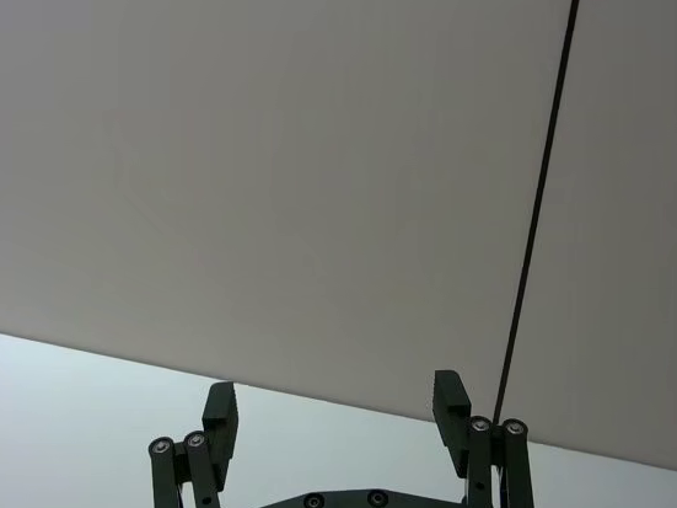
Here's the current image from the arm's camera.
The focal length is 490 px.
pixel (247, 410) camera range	37.4 centimeters
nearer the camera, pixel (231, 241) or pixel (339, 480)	pixel (339, 480)
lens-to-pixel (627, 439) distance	33.3 centimeters
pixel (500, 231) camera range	30.9 centimeters
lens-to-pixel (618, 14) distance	25.2 centimeters
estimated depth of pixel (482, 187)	30.2 centimeters
